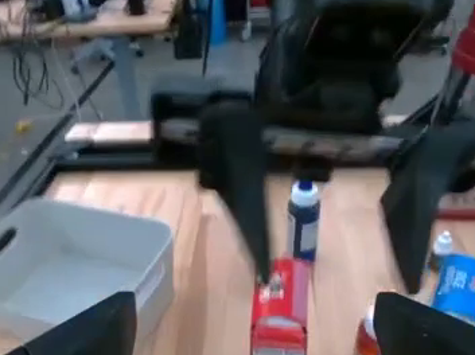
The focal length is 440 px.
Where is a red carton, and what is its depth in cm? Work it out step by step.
Position in the image: (279, 307)
Edge pixels: (252, 339), (306, 341)
Apparent size = √((306 - 252)² + (341 - 339)²) = 54 px
Real size ≈ 3.5 cm
Depth = focal length · real size / apparent size = 440 · 3.5 / 54 = 28.5 cm
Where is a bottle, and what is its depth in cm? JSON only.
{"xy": [303, 207], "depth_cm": 45.7}
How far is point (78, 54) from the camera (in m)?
3.717
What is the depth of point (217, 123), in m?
0.194
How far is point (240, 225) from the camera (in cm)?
19.9
